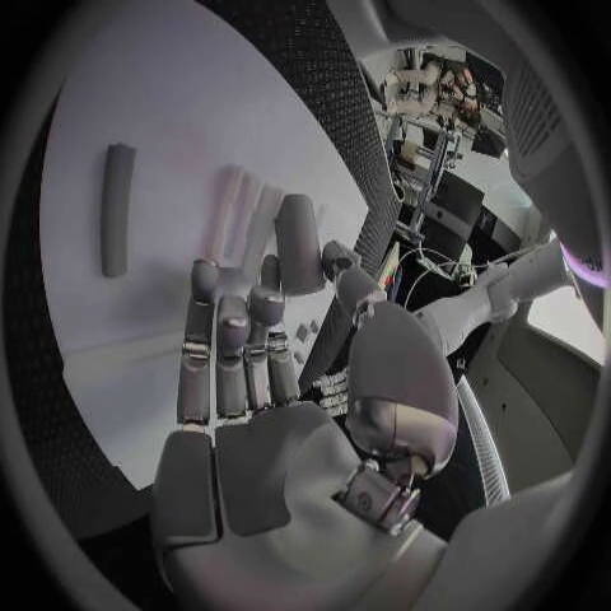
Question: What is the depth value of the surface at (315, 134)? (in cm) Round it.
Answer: 12 cm

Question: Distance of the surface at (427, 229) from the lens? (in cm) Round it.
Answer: 96 cm

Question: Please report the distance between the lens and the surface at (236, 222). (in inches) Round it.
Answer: 4 in

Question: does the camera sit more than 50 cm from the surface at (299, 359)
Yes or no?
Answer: no

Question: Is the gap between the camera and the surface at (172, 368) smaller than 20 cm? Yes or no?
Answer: yes

